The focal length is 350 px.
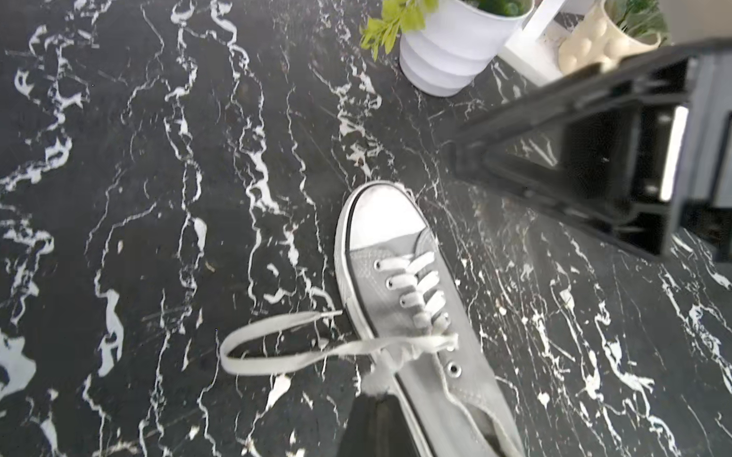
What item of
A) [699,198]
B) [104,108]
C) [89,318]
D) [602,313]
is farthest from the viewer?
[602,313]

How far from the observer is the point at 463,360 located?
0.236 meters

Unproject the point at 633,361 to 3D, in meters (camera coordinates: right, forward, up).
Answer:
(0.261, 0.332, -0.120)

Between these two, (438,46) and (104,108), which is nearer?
(104,108)

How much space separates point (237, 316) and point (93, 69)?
9.83 inches

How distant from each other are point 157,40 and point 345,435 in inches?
15.71

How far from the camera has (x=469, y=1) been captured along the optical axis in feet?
1.131

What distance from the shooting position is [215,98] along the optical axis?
33.4 cm

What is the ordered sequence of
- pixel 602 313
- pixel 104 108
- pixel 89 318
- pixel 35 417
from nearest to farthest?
1. pixel 35 417
2. pixel 89 318
3. pixel 104 108
4. pixel 602 313

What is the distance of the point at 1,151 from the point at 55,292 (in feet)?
0.389

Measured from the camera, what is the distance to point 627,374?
0.324 m

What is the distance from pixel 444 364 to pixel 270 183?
0.201 meters

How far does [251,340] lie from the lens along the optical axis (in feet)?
0.848

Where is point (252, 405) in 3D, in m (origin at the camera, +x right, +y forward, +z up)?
(-0.076, 0.243, -0.112)

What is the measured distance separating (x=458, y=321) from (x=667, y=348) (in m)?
0.264

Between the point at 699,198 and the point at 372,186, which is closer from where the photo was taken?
the point at 699,198

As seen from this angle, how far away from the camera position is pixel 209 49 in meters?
0.357

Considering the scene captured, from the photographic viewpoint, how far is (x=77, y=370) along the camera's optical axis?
8.99 inches

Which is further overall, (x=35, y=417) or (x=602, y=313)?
(x=602, y=313)

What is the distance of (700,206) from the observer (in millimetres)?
134

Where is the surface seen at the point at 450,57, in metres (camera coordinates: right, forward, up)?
(0.089, 0.355, 0.169)

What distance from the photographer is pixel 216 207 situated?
29.2 centimetres

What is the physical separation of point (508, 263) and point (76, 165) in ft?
1.251
